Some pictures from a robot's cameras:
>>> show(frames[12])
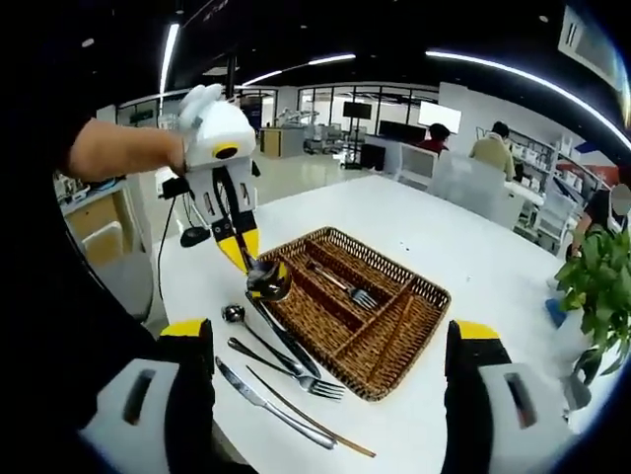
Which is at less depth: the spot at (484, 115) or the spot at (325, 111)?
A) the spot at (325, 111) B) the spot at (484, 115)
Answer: B
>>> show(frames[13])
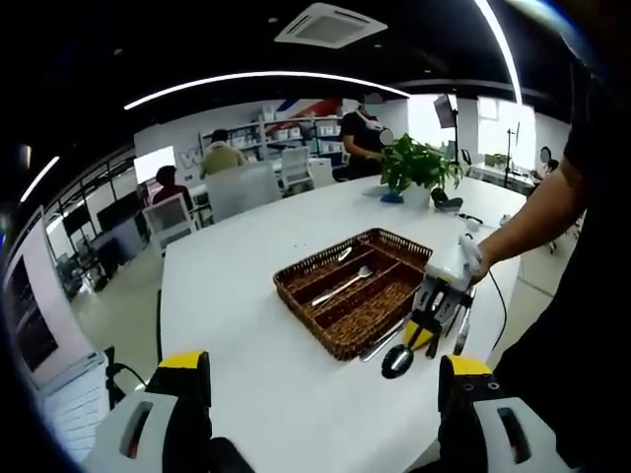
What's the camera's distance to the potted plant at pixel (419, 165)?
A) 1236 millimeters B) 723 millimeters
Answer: B
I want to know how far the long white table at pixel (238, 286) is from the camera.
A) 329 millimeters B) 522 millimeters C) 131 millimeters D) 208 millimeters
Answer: B
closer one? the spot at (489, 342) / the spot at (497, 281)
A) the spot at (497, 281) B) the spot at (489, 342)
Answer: B
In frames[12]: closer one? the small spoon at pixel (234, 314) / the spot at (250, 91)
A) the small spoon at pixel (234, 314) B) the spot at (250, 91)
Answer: A
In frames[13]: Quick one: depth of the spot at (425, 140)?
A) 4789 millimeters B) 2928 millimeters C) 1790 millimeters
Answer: A
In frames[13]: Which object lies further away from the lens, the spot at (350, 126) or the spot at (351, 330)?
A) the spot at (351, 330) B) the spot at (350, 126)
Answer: B
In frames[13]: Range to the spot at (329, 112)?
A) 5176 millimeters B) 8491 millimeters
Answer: A
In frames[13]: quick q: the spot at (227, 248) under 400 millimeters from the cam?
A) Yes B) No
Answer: B
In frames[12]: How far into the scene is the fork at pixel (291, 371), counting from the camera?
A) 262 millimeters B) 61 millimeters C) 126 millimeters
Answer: A
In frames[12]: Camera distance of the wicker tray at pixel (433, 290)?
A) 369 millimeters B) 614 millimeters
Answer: A
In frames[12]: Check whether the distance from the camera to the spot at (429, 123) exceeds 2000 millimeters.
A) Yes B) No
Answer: A
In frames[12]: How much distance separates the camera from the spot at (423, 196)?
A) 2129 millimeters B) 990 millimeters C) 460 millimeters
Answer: B
